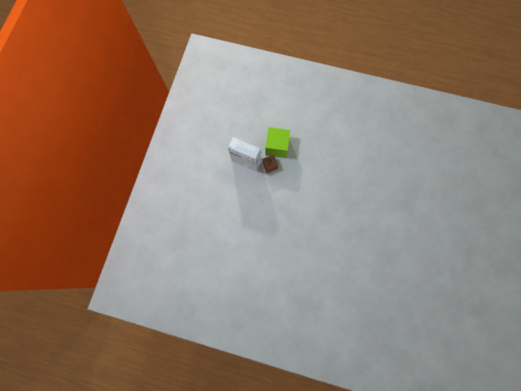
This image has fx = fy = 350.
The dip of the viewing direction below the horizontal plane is 76°.
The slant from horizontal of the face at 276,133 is 0°.
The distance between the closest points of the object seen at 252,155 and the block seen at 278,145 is 2 centimetres.
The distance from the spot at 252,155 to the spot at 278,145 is 8 centimetres.
